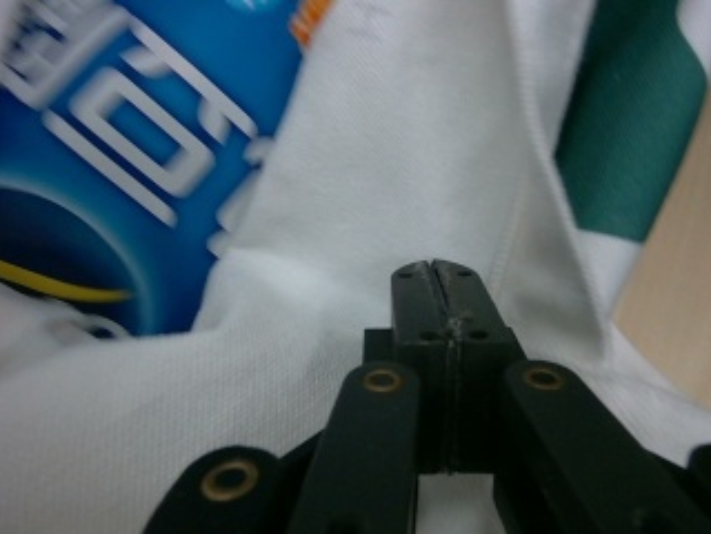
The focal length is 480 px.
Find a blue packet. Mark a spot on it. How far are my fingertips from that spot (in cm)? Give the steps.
Where the fingertips would meet: at (434, 299), depth ≈ 11.4 cm
Blue packet: at (87, 172), depth ≈ 11.9 cm
Ahead = object depth - fingertip depth = 11.9 - 11.4 = 0.5 cm
Right of the fingertips ≈ -8.6 cm
Down from the fingertips ≈ -3.1 cm
Straight-line distance = sqrt(ahead^2 + right^2 + down^2) = sqrt(0.5^2 + (-8.6)^2 + (-3.1)^2) = 9.2 cm
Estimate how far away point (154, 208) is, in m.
0.124
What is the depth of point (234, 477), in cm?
5.8
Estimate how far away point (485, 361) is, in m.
0.079
